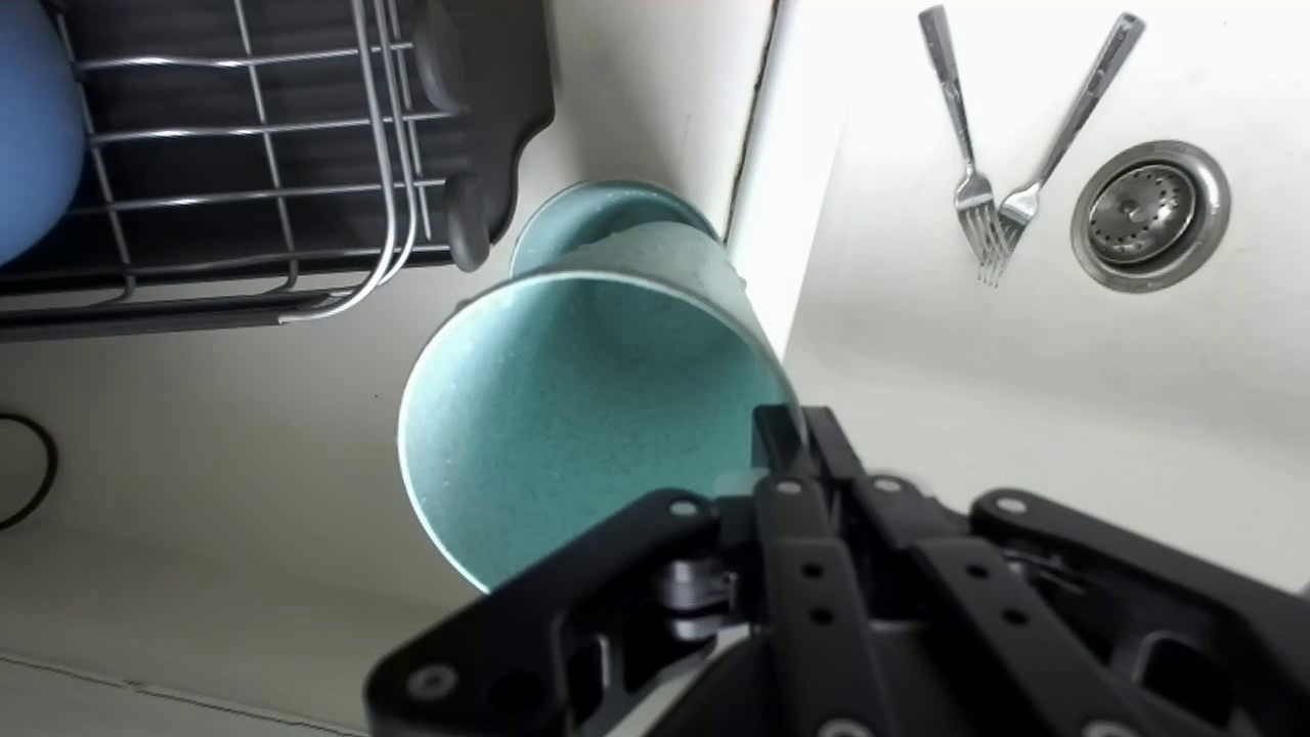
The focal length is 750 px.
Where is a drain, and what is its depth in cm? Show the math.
Location: (1152, 203)
Edge pixels: (1102, 167), (1200, 265)
Span in the image = √((1200 − 1102)² + (265 − 167)²) = 139 px
Actual span ≈ 11.2 cm
Depth = focal length × actual span ÷ span in the image = 750 × 11.2 ÷ 139 = 60.4 cm
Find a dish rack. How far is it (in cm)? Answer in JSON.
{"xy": [289, 180], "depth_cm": 37.5}
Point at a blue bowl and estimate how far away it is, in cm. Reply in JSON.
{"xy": [43, 141], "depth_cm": 31.8}
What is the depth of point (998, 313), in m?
0.59
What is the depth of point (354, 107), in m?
0.37
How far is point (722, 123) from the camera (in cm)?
39.1
